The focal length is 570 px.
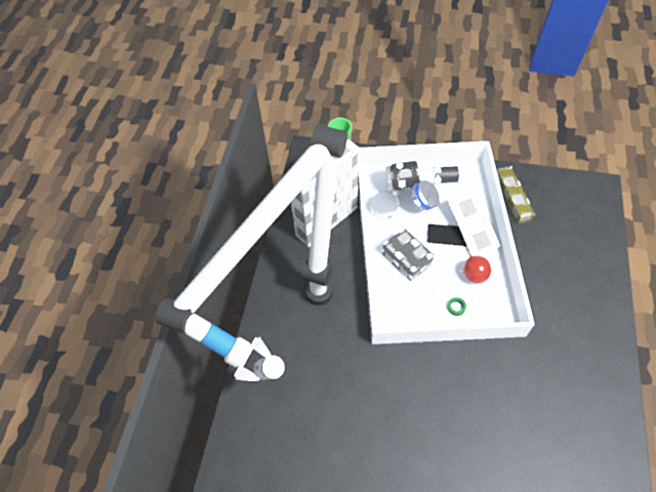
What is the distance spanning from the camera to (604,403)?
1.38 meters

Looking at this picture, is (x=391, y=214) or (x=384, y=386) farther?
(x=391, y=214)

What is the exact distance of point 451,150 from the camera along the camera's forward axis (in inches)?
68.42

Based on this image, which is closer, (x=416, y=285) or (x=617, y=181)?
(x=416, y=285)

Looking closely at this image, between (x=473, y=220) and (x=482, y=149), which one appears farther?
(x=482, y=149)

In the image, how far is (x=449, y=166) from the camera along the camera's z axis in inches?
67.22

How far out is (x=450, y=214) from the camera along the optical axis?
1675 mm

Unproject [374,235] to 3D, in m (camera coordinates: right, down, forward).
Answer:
(0.135, -0.031, 1.645)

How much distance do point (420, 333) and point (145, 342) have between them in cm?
138.4

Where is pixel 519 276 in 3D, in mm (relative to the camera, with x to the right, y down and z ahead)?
(500, 79, 1484)

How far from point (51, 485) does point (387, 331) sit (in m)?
1.51

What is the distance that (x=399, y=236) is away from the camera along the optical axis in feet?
5.15

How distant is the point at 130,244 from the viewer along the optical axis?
262.3 centimetres

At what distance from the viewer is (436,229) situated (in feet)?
5.38

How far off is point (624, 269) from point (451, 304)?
50.0 cm

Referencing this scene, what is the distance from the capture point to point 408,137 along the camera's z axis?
2911 millimetres

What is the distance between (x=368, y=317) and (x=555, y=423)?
52.0cm
